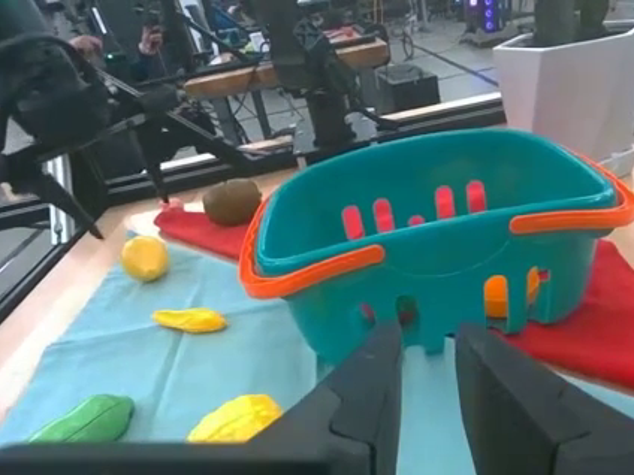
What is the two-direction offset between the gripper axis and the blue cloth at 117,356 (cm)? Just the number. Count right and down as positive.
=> -23, 15
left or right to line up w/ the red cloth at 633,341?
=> right
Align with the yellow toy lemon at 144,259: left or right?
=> left
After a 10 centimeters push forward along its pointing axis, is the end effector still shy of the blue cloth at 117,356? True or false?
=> true
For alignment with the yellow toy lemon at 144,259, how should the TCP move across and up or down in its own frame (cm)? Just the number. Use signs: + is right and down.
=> -25, 11
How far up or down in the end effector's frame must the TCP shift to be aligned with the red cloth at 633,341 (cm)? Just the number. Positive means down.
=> 9
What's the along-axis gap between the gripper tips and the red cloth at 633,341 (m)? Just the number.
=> 0.16
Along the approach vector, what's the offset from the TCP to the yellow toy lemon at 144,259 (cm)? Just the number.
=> 34
